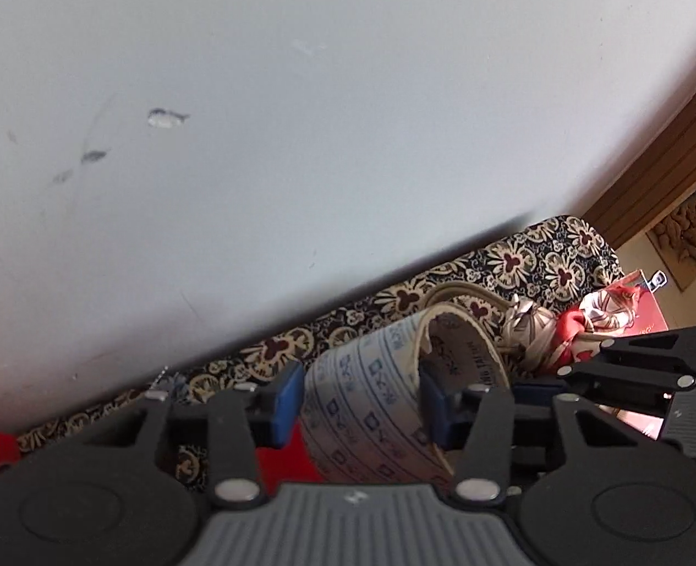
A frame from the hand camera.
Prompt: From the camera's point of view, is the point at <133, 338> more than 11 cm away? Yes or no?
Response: yes

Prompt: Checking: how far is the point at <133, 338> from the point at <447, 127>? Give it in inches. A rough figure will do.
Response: 7 in

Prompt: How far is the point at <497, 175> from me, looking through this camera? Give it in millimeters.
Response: 218 mm

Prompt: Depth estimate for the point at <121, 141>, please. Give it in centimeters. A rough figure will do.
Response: 9 cm

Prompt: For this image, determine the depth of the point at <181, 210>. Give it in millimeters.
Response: 122 mm

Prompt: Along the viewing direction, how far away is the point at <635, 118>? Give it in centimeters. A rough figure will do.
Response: 25 cm

